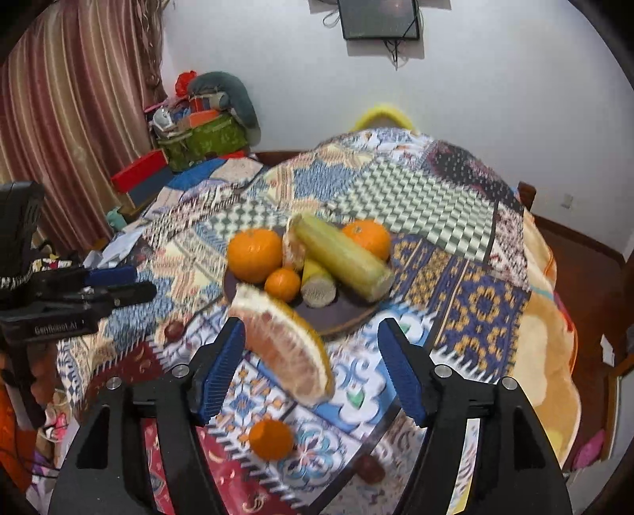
Hey, which is nearer the camera, point (304,402) or point (216,73)? Answer in a sentence. -> Pretty sure it's point (304,402).
Point (318,183) or point (386,261), farther from camera? Answer in a sentence. -> I think point (318,183).
Tell me the distance from the camera to point (257,149). In mm, please. Tell me briefly. -> Maybe 1677mm.
Where along the depth axis is point (260,295), counting from the camera, in mm? Tell me briefly. -> 198mm.
